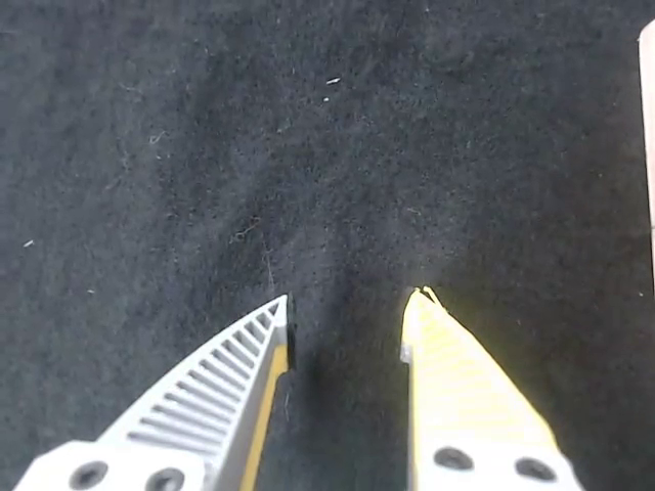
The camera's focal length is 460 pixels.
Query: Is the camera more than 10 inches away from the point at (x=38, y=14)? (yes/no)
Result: no
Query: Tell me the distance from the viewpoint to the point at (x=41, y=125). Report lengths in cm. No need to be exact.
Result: The depth is 15 centimetres.
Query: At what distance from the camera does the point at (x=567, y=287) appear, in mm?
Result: The depth is 145 millimetres.
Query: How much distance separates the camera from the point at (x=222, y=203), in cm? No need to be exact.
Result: It's 15 centimetres away.
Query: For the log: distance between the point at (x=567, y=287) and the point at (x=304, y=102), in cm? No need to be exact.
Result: Roughly 10 centimetres in a straight line.
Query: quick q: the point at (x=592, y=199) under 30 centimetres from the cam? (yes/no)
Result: yes
